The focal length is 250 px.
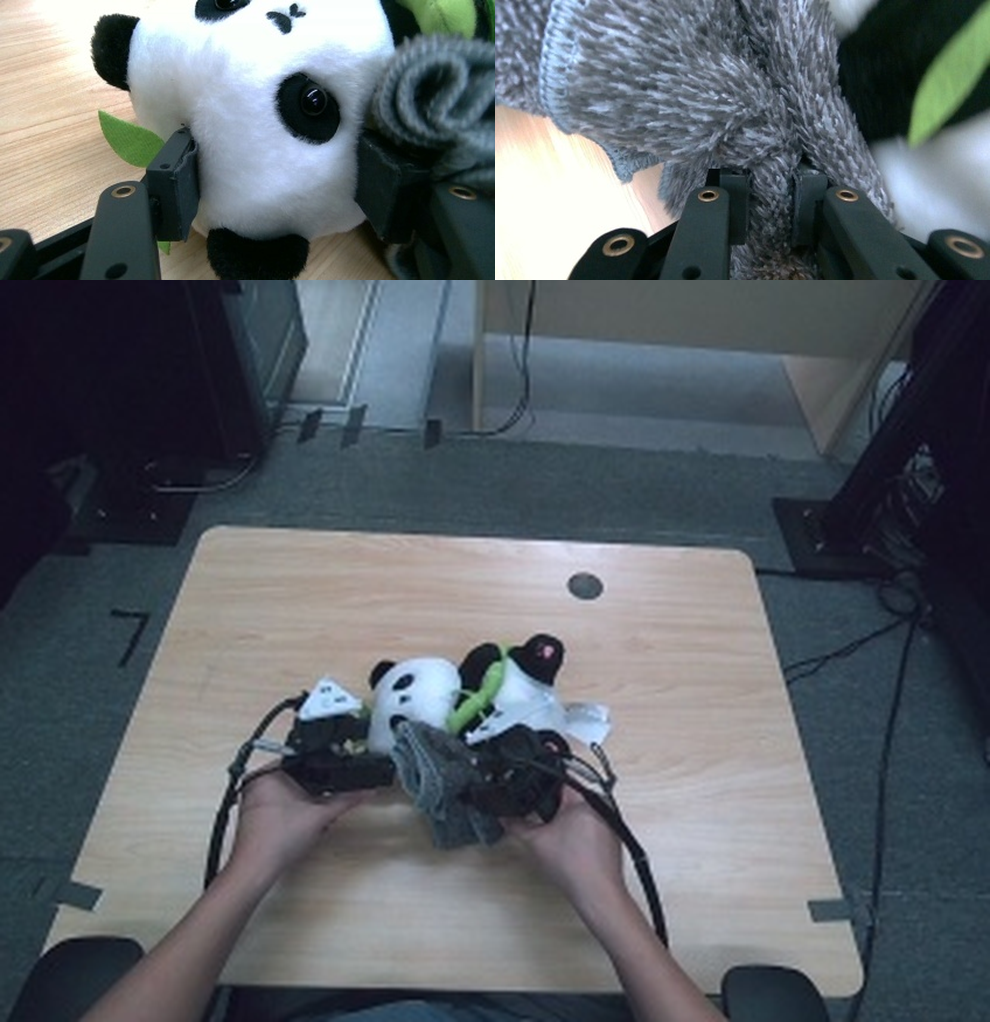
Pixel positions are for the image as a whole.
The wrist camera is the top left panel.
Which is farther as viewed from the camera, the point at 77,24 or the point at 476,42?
the point at 77,24

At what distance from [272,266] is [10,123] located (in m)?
0.167

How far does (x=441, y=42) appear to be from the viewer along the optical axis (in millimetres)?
70

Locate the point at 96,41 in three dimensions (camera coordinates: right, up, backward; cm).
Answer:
(-6.4, 4.2, -10.6)

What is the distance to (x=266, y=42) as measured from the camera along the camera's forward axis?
88mm

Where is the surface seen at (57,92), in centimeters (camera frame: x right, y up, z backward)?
(-12.3, 3.1, -16.3)

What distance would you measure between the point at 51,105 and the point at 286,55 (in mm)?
153

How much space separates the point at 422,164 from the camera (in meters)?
0.068

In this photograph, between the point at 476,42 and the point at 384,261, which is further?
the point at 384,261

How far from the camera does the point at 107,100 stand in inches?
6.59

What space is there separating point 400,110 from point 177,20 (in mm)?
88

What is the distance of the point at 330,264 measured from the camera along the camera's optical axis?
0.141 m

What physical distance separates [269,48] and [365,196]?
5.8cm

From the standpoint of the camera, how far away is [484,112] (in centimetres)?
7.2

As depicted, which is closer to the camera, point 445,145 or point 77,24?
point 445,145

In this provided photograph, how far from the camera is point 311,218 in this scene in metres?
0.087

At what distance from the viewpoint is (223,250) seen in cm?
8.5
